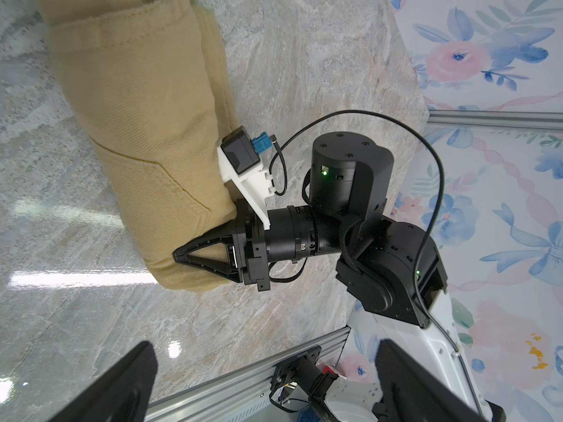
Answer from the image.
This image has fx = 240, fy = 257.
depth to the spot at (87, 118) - 14 cm
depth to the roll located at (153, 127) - 15 cm
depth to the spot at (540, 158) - 65 cm
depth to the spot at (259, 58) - 29 cm
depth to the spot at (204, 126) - 18 cm
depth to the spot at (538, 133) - 65 cm
